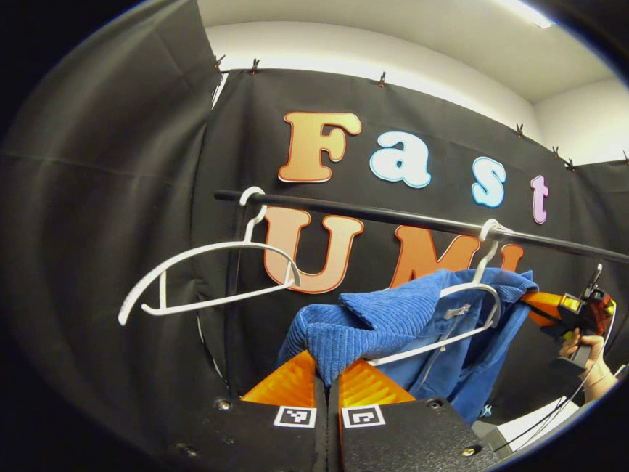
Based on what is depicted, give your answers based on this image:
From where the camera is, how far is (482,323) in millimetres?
254

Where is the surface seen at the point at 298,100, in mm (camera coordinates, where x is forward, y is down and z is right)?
(732, -574, -69)

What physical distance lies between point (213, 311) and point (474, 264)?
1016 millimetres

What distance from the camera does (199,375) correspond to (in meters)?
0.704

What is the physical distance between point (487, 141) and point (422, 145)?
0.360m

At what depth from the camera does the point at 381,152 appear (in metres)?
0.729

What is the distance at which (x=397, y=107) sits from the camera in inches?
28.88

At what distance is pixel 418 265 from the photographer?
2.370ft

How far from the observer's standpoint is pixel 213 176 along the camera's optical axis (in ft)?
2.456

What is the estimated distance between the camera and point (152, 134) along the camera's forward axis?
19.40 inches

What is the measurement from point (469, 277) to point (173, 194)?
2.659ft

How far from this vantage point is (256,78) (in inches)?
28.57

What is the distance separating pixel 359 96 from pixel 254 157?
1.577 feet

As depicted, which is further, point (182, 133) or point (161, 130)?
point (182, 133)

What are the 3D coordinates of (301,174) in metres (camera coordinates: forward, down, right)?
(0.730, -0.226, -0.044)

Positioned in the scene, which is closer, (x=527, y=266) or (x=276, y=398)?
(x=276, y=398)

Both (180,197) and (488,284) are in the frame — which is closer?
(488,284)

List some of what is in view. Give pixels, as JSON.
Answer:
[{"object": "empty hanger", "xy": [207, 274]}, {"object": "loaded hanger", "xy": [472, 310]}]
